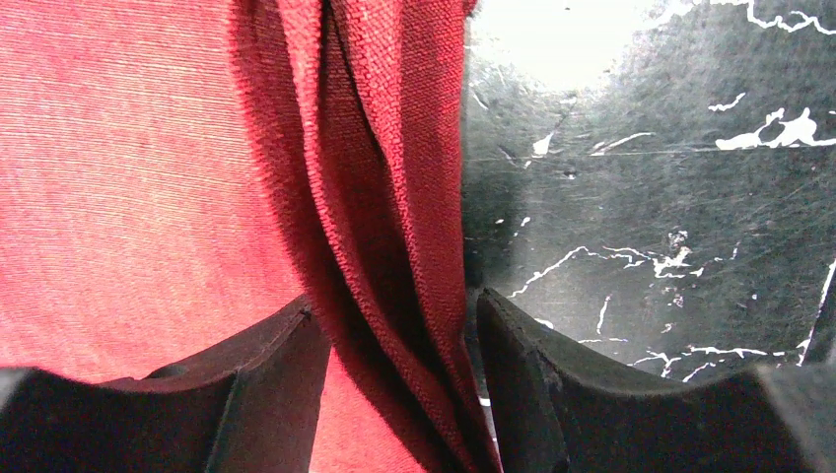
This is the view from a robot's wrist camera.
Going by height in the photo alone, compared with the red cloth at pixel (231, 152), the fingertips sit lower.
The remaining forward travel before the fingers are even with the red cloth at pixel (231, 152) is 0.027 meters.
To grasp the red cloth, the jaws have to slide left.
